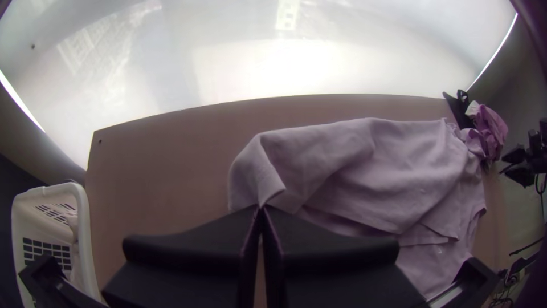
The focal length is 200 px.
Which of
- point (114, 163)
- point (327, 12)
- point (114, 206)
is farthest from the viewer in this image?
point (327, 12)

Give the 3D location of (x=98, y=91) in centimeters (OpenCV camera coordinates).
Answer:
(-37.0, -15.2, 32.0)

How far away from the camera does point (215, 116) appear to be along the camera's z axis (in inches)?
11.20

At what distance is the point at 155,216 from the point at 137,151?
0.340 feet

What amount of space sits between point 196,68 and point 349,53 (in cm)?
34.6

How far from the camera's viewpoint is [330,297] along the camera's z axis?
0.033m

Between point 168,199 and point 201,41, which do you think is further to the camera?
point 201,41

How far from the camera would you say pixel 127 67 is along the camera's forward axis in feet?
0.990

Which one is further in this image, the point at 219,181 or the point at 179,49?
the point at 179,49

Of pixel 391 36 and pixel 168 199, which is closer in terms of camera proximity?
pixel 168 199

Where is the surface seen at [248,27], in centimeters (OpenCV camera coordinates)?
(-2.0, -23.7, 30.2)

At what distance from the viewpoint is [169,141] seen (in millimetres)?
262

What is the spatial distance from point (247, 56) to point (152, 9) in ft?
0.690

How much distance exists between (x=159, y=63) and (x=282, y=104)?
0.850 ft

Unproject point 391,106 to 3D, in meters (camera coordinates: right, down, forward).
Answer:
(0.272, -0.104, 0.330)

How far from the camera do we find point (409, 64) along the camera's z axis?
0.411 m

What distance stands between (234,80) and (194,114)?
0.166 metres

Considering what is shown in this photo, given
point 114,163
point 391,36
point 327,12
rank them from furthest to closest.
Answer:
point 391,36 > point 327,12 > point 114,163

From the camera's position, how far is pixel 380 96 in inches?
13.36

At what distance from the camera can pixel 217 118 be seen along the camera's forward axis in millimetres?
283

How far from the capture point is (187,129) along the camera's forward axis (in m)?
0.272

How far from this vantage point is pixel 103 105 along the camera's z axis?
35.7 cm

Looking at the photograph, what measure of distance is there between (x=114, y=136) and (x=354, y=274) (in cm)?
35.1
